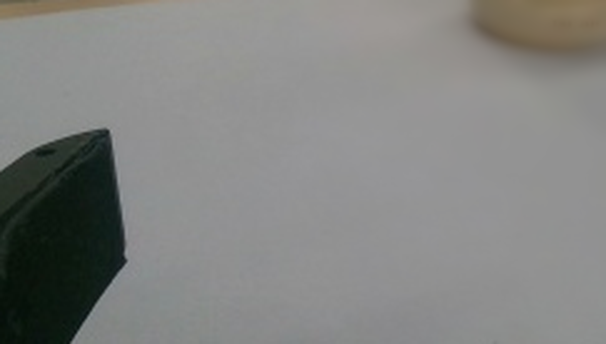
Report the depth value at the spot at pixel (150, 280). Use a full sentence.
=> The spot at pixel (150, 280) appears at a camera distance of 18.4 centimetres.
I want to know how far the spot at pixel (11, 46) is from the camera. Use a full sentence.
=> The distance from the camera to the spot at pixel (11, 46) is 33.9 centimetres.
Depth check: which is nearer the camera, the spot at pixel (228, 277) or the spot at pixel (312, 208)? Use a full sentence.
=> Of the spot at pixel (228, 277) and the spot at pixel (312, 208), the lower depth value goes to the spot at pixel (228, 277).
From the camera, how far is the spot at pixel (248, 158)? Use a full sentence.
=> The z-distance from the camera to the spot at pixel (248, 158) is 24.3 centimetres.
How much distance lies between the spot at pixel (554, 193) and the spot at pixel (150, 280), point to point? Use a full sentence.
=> The estimated distance from the spot at pixel (150, 280) to the spot at pixel (554, 193) is 16.4 centimetres.
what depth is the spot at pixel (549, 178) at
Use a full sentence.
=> From where the picture was taken, the spot at pixel (549, 178) is about 23.3 centimetres away.
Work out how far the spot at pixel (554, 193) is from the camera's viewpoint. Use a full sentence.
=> The spot at pixel (554, 193) appears at a camera distance of 22.4 centimetres.
